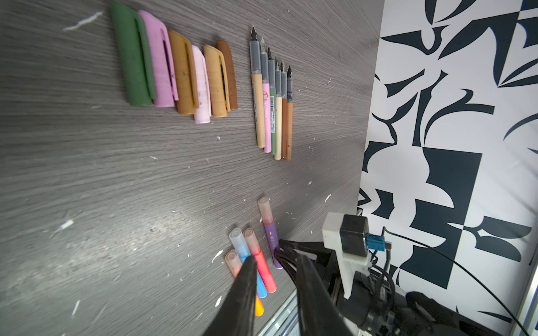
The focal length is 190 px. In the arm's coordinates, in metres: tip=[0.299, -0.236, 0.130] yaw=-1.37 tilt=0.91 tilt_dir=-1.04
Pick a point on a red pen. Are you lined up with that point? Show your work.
Red pen: at (253, 244)
Going straight down, the gripper lands at: (169, 203)
Gap right in the image ≈ 0.090 m
Gap up in the image ≈ -0.081 m
Image right, in the arm's axes = (cos(yaw), sin(yaw)) = (cos(-1.37), sin(-1.37)) = (0.199, -0.980)
Image up, in the arm's axes = (-sin(yaw), cos(yaw)) = (0.980, 0.199)
Move = gap right × image right + gap up × image up = 0.090 × (0.199, -0.980) + (-0.081) × (0.980, 0.199) = (-0.061, -0.104) m
New position = tip + move = (0.299, -0.236) + (-0.061, -0.104) = (0.238, -0.340) m
Length of the move = √((-0.061)² + (-0.104)²) = 0.121 m
Lined up (within 0.02 m)? 0.121 ≥ 0.02, so no
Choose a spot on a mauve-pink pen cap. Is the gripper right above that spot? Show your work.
Mauve-pink pen cap: at (264, 205)
Going straight down, the gripper lands at: (169, 203)
Gap right in the image ≈ 0.118 m
Gap up in the image ≈ -0.042 m
Image right, in the arm's axes = (cos(yaw), sin(yaw)) = (cos(-1.37), sin(-1.37)) = (0.199, -0.980)
Image up, in the arm's axes = (-sin(yaw), cos(yaw)) = (0.980, 0.199)
Move = gap right × image right + gap up × image up = 0.118 × (0.199, -0.980) + (-0.042) × (0.980, 0.199) = (-0.018, -0.124) m
New position = tip + move = (0.299, -0.236) + (-0.018, -0.124) = (0.281, -0.360) m
Length of the move = √((-0.018)² + (-0.124)²) = 0.125 m
Lined up (within 0.02 m)? 0.125 ≥ 0.02, so no
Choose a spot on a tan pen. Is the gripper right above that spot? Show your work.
Tan pen: at (255, 44)
Going straight down, the gripper lands at: (169, 203)
Gap right in the image ≈ 0.097 m
Gap up in the image ≈ 0.142 m
Image right, in the arm's axes = (cos(yaw), sin(yaw)) = (cos(-1.37), sin(-1.37)) = (0.199, -0.980)
Image up, in the arm's axes = (-sin(yaw), cos(yaw)) = (0.980, 0.199)
Move = gap right × image right + gap up × image up = 0.097 × (0.199, -0.980) + 0.142 × (0.980, 0.199) = (0.158, -0.067) m
New position = tip + move = (0.299, -0.236) + (0.158, -0.067) = (0.457, -0.303) m
Length of the move = √(0.158² + (-0.067)²) = 0.172 m
Lined up (within 0.02 m)? 0.172 ≥ 0.02, so no
